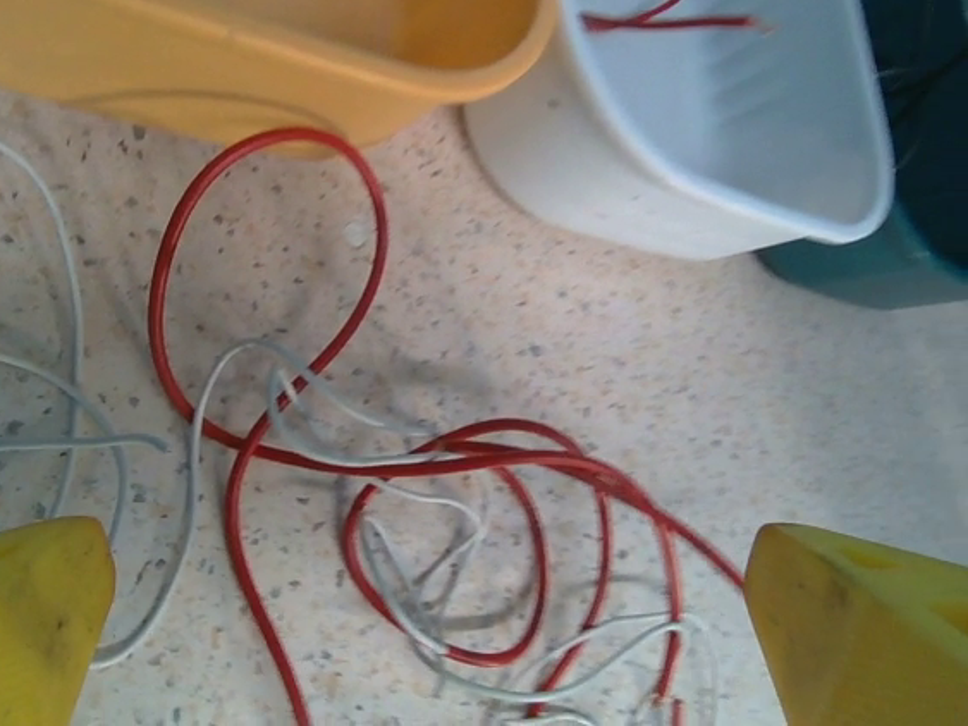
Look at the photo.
Sweeping your eyes across from the left edge, would the white bin near [690, 141] be seen before or after the midpoint?
a. after
b. before
a
To get the white bin near [690, 141] centred in the shot as soon as possible, should the camera turn left or right?
a. left
b. right
b
